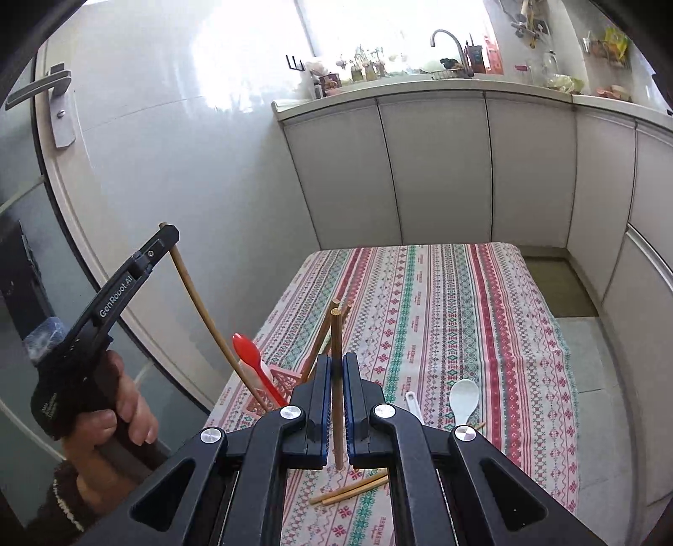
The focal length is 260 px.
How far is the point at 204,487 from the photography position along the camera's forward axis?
45 millimetres

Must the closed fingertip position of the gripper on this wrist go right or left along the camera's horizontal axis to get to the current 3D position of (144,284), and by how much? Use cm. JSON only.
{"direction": "left", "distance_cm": 32.5}

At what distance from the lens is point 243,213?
2.498ft

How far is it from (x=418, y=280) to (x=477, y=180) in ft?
2.019

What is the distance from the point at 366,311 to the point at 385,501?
1.186ft

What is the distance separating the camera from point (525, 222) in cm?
86.4

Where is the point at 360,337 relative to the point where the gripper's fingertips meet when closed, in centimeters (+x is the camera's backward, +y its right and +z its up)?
(-34.9, 4.0, -4.4)

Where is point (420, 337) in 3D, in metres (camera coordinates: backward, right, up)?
(-0.440, 0.147, -0.077)

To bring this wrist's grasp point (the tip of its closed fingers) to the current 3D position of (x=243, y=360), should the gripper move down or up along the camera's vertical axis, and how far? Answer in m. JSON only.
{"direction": "down", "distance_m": 0.043}

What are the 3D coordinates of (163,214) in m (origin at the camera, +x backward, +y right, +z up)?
(-0.487, -0.410, 0.188)

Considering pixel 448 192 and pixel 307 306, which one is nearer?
pixel 307 306

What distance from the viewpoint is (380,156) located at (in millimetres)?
900

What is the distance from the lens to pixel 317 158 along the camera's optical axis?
3.201 feet

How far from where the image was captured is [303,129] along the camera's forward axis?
0.901 metres

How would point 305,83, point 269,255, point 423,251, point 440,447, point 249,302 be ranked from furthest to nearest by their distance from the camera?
point 305,83 → point 269,255 → point 249,302 → point 423,251 → point 440,447

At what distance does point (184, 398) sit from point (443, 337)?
0.520 m

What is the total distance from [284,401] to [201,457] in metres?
0.278

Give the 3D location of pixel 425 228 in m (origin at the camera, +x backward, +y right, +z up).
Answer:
(-1.047, 0.379, 0.286)

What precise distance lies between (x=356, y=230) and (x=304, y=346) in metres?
0.791

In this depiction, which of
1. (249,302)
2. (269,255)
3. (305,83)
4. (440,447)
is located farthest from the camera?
(305,83)

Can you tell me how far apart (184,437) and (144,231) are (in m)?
0.454

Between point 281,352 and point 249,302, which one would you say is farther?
point 249,302

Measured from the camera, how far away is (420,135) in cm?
79.8

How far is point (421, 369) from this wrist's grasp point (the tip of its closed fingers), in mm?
297

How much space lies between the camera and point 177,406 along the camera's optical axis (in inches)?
16.30

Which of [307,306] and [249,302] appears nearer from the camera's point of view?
[307,306]

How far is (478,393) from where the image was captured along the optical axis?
32.0cm
